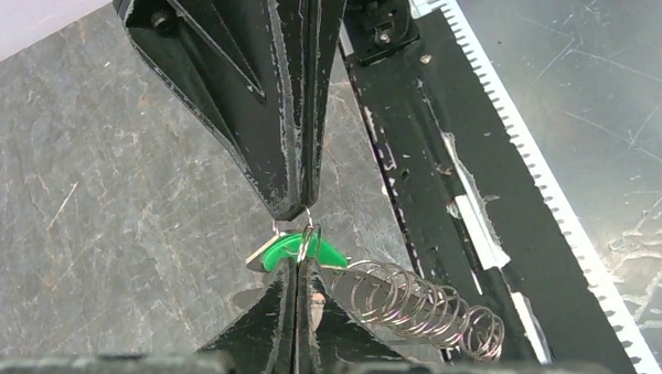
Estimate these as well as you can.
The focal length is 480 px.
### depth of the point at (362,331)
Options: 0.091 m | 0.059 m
0.091 m

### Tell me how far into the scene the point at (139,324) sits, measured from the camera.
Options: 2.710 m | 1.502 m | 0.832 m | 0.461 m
0.461 m

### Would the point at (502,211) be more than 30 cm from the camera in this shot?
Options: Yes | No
Yes

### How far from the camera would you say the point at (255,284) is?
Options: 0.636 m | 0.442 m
0.442 m

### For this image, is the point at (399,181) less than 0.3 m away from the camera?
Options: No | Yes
No

